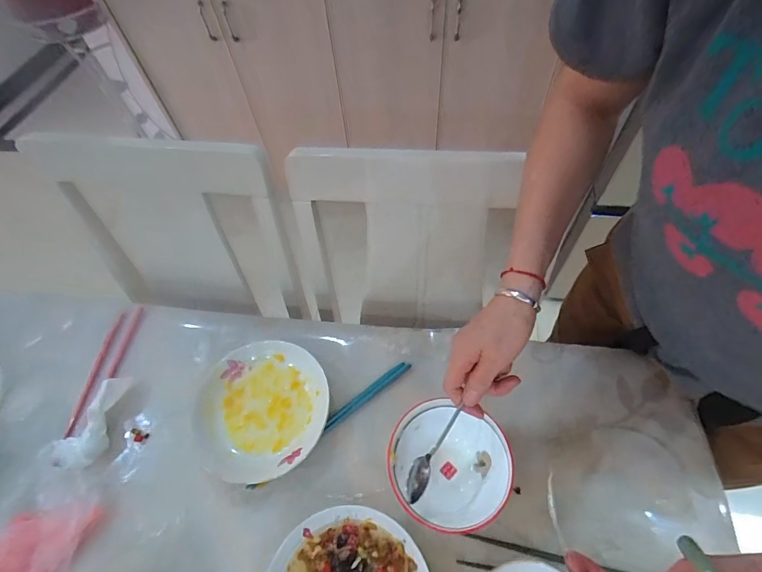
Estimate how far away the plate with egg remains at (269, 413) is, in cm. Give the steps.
Edge pixels: (260, 341), (260, 483)
Physical span ~ 18.2 cm
Span in pixels = 483 - 341 = 142 px
Focal length ~ 390 px
Depth = focal length * physical span / span in pixels = 390 * 18.2 / 142 = 50.0 cm
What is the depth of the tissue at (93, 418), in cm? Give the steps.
Edge pixels: (132, 378), (57, 467)
Physical span ~ 14.7 cm
Span in pixels = sqrt((132 - 57)**2 + (467 - 378)**2) = 116 px
Depth = focal length * physical span / span in pixels = 390 * 14.7 / 116 = 49.4 cm
